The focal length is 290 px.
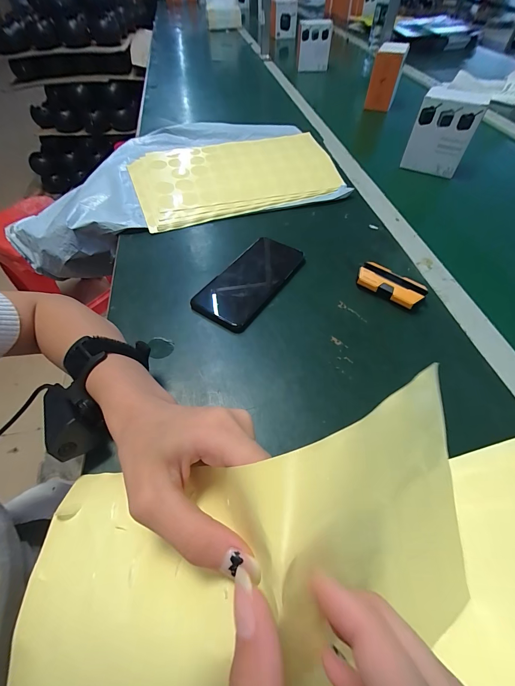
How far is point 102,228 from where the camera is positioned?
1.402 ft

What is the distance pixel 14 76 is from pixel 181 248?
2126 millimetres

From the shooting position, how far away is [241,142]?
54.9 centimetres

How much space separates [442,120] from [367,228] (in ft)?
0.848

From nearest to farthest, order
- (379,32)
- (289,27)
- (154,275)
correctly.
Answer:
1. (154,275)
2. (379,32)
3. (289,27)

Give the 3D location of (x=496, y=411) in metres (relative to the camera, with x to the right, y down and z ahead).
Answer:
(0.223, 0.064, 0.272)

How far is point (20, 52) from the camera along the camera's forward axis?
1.510 meters

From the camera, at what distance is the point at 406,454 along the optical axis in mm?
146

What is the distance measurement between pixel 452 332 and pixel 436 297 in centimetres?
5.3

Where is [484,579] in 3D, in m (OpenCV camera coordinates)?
(0.154, 0.161, 0.198)

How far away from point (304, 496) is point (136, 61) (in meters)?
2.212

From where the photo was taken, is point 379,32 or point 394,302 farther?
point 379,32

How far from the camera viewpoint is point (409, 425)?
0.147 meters

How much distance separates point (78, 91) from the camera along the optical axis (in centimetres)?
157.5

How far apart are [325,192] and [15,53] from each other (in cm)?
211.8

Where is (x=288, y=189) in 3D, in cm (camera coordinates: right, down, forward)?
(5.0, -25.4, 48.1)

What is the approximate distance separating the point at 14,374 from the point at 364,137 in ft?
5.016

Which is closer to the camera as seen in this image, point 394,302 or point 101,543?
point 101,543

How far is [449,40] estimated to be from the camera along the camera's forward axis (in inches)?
44.43

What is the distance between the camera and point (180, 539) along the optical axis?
0.123 meters

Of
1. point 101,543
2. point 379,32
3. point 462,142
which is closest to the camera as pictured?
point 101,543

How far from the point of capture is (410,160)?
565mm

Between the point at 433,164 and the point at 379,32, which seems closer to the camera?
the point at 433,164
